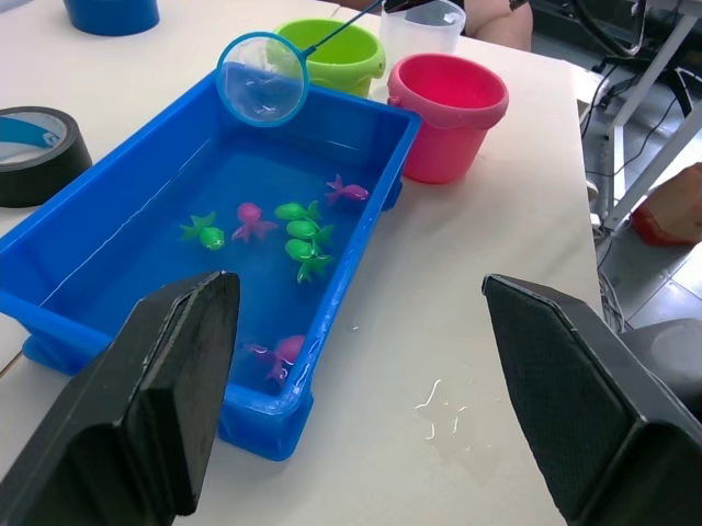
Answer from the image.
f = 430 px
I want to know how far the spot at pixel (635,192) is from the camera. Use meters. Format: JSON
Answer:
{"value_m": 1.085}
Camera distance of the spot at pixel (61,171) (meters)? Format: JSON
Answer:
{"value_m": 0.328}
What's the distance between the spot at pixel (422,418) and the spot at pixel (420,284) (meters)? Format: JSON
Answer:
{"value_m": 0.110}
Distance, the spot at pixel (61,171) to the spot at pixel (694,302) (meters)? Format: JSON
Answer:
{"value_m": 1.317}
Distance of the spot at pixel (694,302) from the lens (meters)? Format: JSON
Answer:
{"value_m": 1.055}
Estimate the distance between the camera and the spot at pixel (420,284). Use meters. Format: JSON
Answer:
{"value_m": 0.344}
need distance the spot at pixel (635,192) to the spot at pixel (467,132)
Use meters. Format: JSON
Answer:
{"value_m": 0.954}
